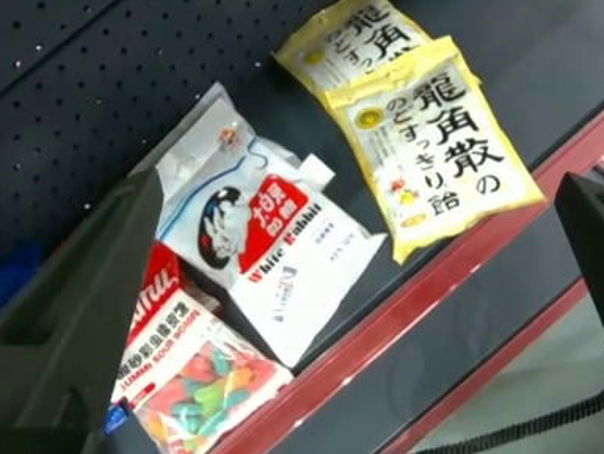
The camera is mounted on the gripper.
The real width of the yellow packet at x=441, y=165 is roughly 4.8 inches.
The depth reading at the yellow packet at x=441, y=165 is 17.7 inches.
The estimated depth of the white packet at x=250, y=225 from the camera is 18.0 inches.
